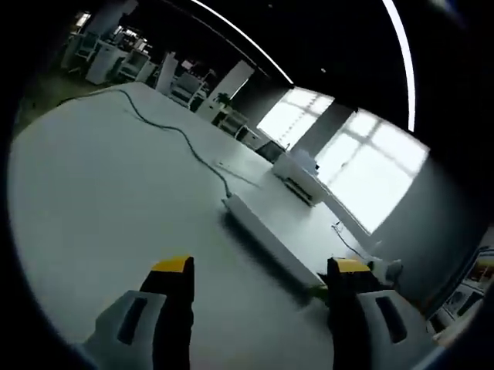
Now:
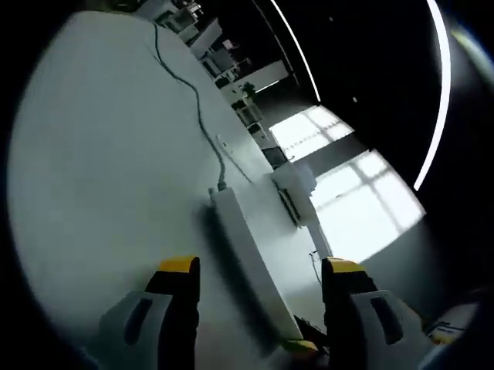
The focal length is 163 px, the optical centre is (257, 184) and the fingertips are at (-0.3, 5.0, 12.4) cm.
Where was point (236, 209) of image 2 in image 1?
[247, 211]
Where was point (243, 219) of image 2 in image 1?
[256, 218]
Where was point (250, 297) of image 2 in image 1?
[279, 268]
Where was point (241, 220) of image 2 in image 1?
[254, 218]
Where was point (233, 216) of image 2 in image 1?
[247, 216]
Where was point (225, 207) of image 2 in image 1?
[238, 211]
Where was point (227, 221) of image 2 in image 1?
[243, 220]
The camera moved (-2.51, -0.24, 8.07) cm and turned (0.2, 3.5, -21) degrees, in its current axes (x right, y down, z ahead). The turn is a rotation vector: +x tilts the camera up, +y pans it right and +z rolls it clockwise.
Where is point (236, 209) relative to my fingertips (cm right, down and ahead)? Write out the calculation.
In image 1: (247, 211)
Lens distortion: small
With the camera's turn undone = (247, 211) rotated by (-0.2, -3.5, 21) degrees = (228, 205)
Shift in x = 228 − 236 = -8 px, too small to triangulate
Depth ≈ 17.0 cm
Right of the camera = (x − centre x) × depth ÷ focal length = (236 − 257) × 17.0 ÷ 163 = -2.2 cm
Down from the camera = (y − centre y) × depth ÷ focal length = (209 − 184) × 17.0 ÷ 163 = 2.6 cm
Offset = (right, down, depth) − fingertips = (-2.2, 2.6, 17.0) − (-0.3, 5.0, 12.4) = (-1.9, -2.4, 4.6) cm
If I closed now, would that point be between the fingertips? no
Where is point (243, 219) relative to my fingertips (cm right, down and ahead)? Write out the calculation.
In image 1: (256, 218)
Lens distortion: too large to triangulate
Depth ≈ 16.7 cm
Right of the camera = (x − centre x) × depth ÷ focal length = (243 − 257) × 16.7 ÷ 163 = -1.4 cm
Down from the camera = (y − centre y) × depth ÷ focal length = (219 − 184) × 16.7 ÷ 163 = 3.6 cm
Offset = (right, down, depth) − fingertips = (-1.4, 3.6, 16.7) − (-0.3, 5.0, 12.4) = (-1.1, -1.4, 4.3) cm
If I closed now, would that point be between the fingertips? no
